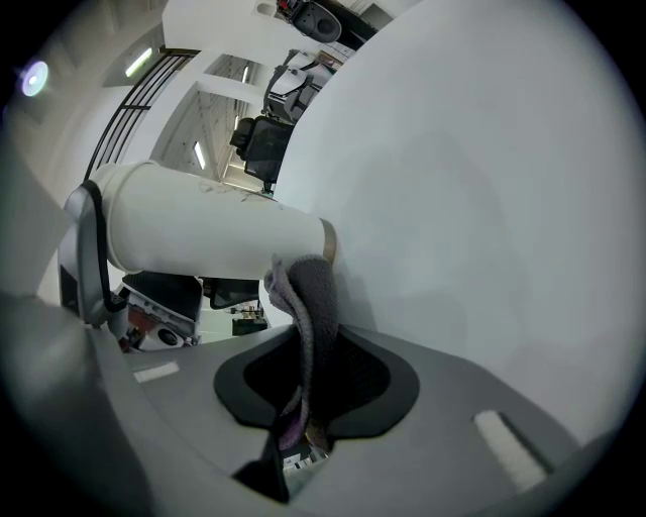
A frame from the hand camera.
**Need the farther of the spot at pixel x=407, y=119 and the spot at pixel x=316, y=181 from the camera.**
the spot at pixel x=316, y=181

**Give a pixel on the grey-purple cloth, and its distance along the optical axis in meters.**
x=308, y=313, 0.090 meters

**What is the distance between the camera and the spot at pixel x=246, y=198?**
approx. 0.107 meters

